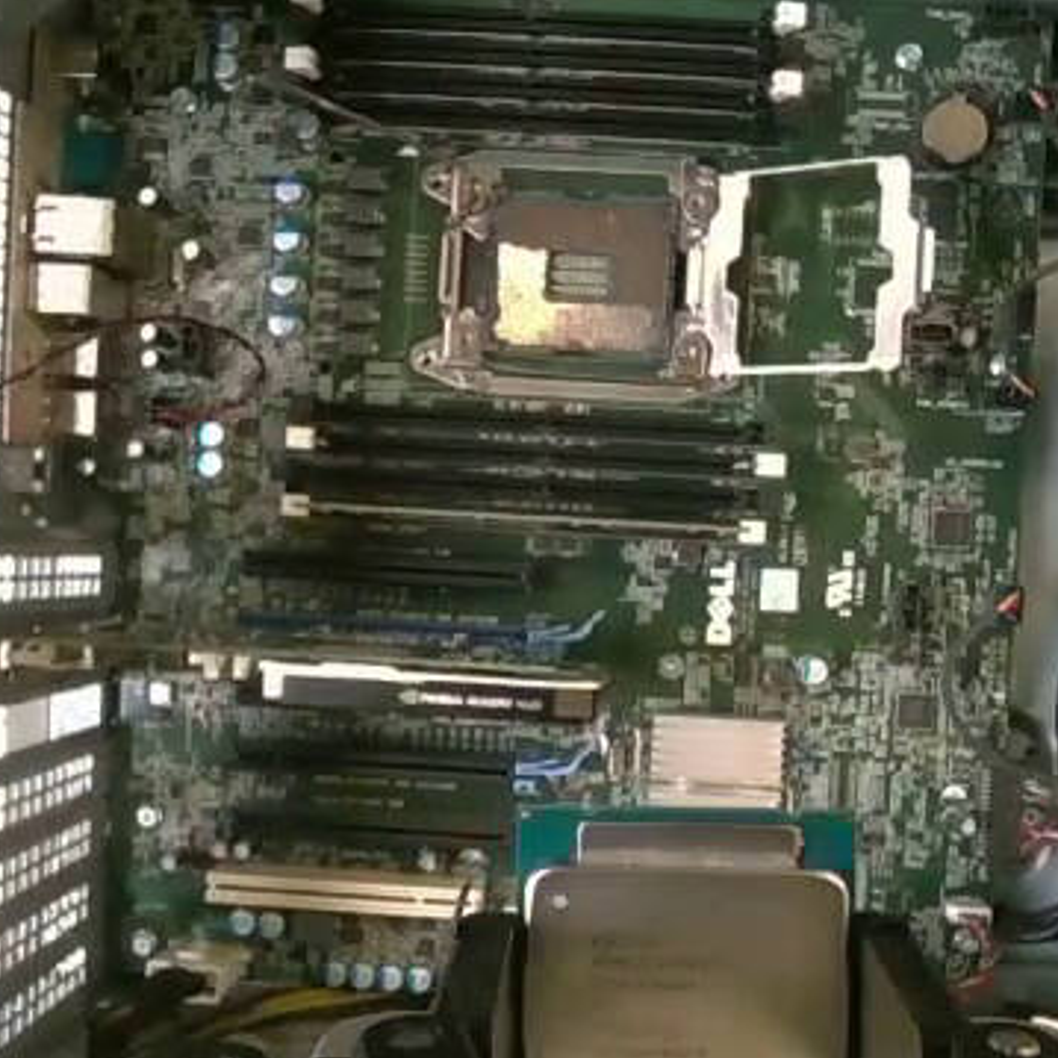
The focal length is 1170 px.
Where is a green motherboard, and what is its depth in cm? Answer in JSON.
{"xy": [587, 481], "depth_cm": 36.7}
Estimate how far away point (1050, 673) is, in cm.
38.4
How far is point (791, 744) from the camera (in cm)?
37.1
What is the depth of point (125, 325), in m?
0.36
